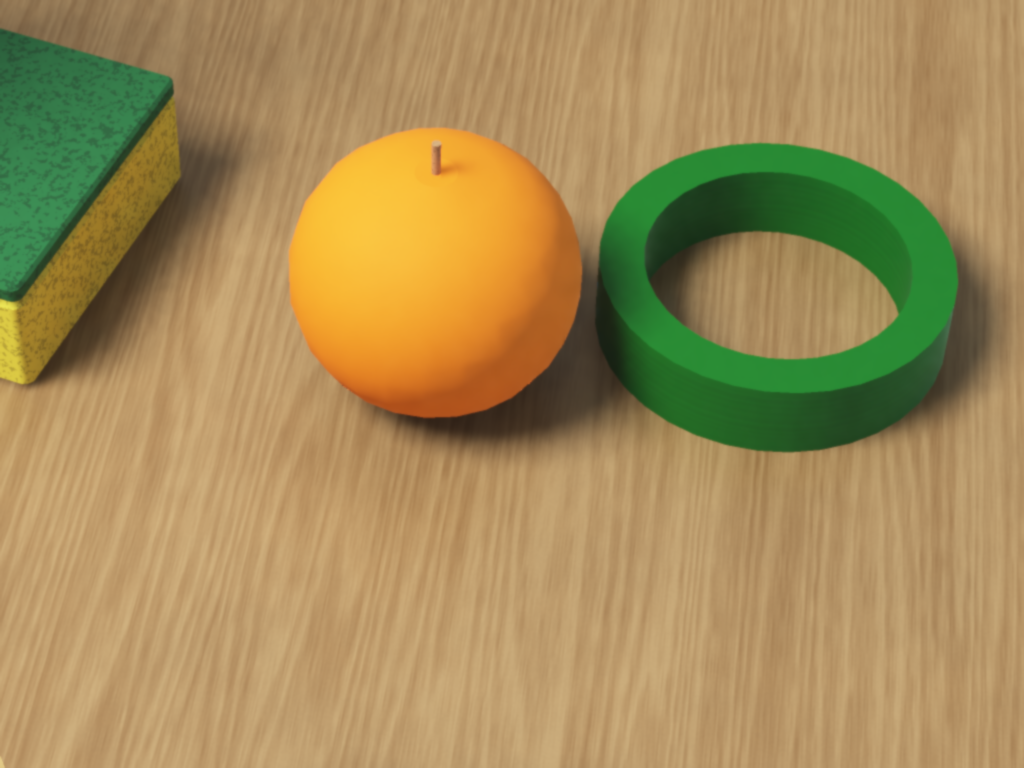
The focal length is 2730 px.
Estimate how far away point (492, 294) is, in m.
0.712
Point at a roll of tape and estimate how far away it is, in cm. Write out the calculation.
Pixel: (759, 385)
Opposite edges: (598, 268), (949, 326)
Apparent size = √((949 − 598)² + (326 − 268)²) = 356 px
True size ≈ 9.9 cm
Distance = focal length × true size / apparent size = 2730 × 9.9 / 356 = 75.9 cm
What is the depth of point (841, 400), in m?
0.743
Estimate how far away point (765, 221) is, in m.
0.813
